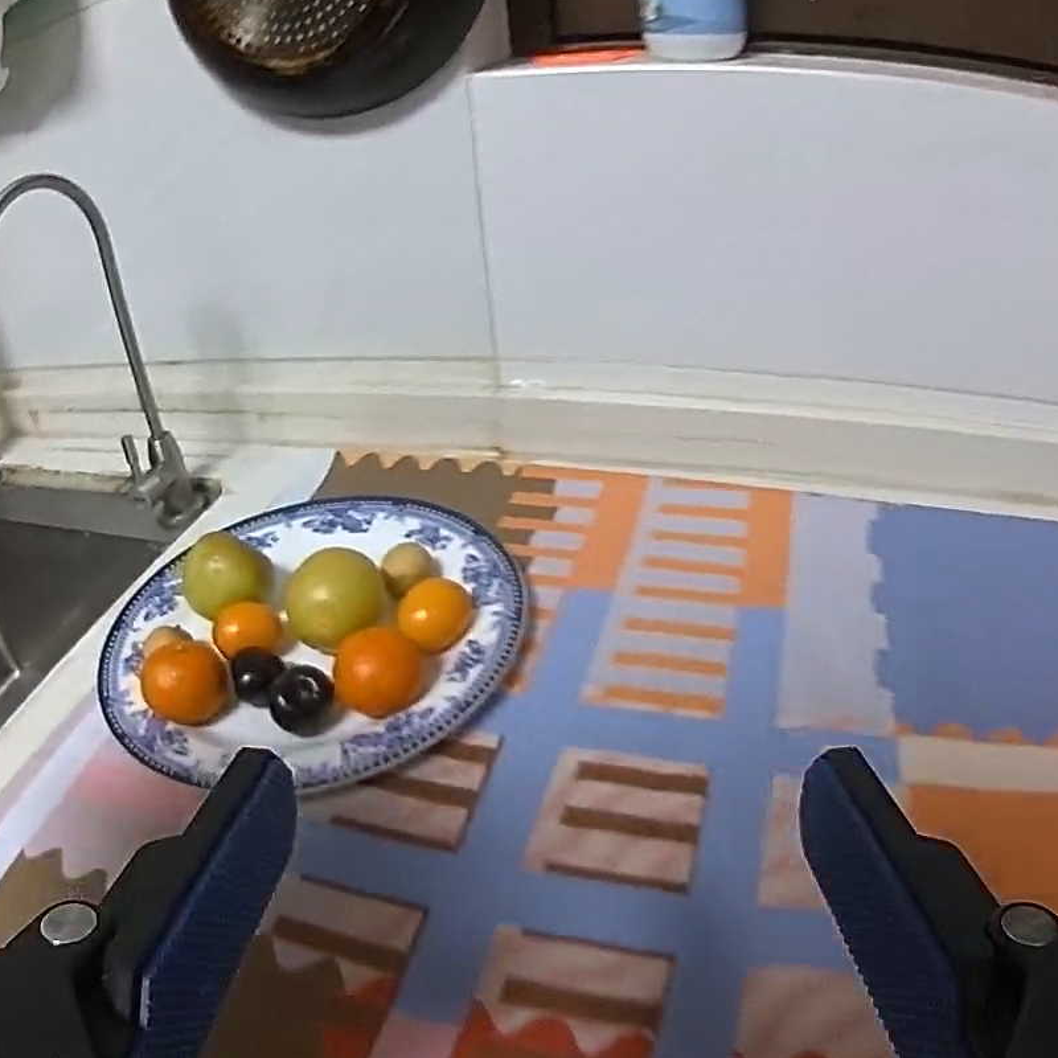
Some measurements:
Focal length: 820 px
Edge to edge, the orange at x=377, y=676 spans 3.9 cm.
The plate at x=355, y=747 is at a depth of 32.0 cm.
